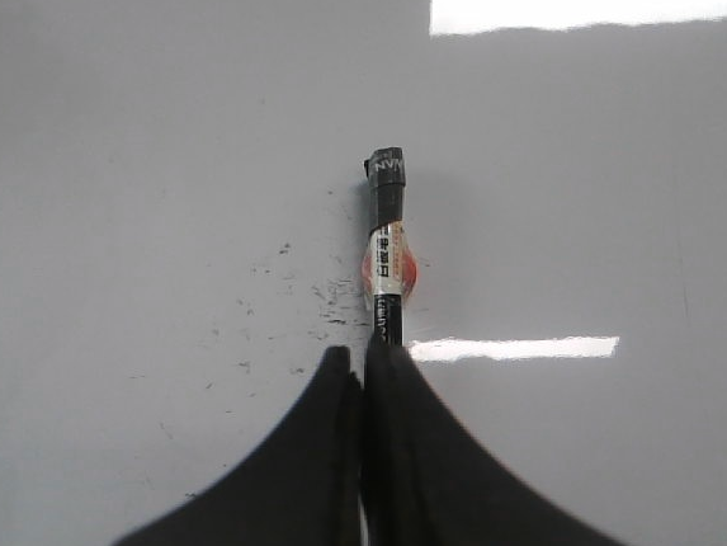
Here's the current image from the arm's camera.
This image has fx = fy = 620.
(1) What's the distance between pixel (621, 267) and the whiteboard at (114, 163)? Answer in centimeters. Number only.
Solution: 29.3
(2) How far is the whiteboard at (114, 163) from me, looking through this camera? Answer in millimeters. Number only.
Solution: 364
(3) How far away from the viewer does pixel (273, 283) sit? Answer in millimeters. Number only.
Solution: 349
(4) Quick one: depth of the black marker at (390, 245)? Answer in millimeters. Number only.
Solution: 326
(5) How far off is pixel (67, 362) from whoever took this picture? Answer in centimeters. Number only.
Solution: 34.3
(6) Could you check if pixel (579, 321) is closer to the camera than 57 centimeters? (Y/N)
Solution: Y
